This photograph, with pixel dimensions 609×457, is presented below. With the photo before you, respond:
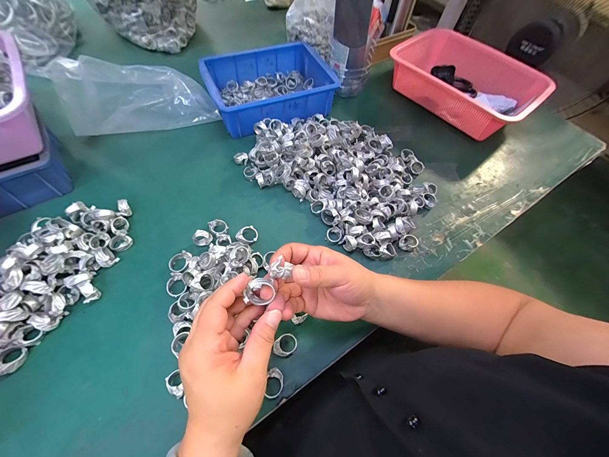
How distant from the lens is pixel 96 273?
1.171 ft

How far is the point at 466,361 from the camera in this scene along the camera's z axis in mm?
224

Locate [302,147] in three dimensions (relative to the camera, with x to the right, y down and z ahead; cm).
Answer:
(-0.4, -13.7, 43.9)

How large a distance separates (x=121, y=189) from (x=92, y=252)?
0.414ft

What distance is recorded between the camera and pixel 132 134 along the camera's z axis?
50.9cm

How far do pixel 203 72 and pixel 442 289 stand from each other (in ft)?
1.792

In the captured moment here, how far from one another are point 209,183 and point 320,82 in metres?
0.350

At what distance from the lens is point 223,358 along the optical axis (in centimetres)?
19.9

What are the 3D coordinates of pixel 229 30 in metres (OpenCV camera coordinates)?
(-0.222, -0.583, 0.768)

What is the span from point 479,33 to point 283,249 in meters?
1.092

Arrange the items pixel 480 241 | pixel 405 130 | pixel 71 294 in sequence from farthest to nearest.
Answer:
pixel 405 130 > pixel 480 241 > pixel 71 294

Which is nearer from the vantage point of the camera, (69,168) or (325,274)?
(325,274)

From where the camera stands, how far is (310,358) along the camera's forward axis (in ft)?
1.062

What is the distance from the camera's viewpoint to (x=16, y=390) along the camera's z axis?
28.8 cm

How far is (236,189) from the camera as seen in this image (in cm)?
44.9

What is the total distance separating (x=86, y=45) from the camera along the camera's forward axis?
2.096ft

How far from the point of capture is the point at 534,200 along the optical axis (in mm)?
488

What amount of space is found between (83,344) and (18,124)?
29.0 cm

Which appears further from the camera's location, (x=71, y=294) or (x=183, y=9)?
(x=183, y=9)

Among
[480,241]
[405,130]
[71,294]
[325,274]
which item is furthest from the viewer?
[405,130]

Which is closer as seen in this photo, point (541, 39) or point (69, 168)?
point (69, 168)

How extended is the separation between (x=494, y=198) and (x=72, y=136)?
2.618 feet

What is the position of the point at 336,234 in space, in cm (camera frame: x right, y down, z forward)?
(5.1, 0.9, 41.6)
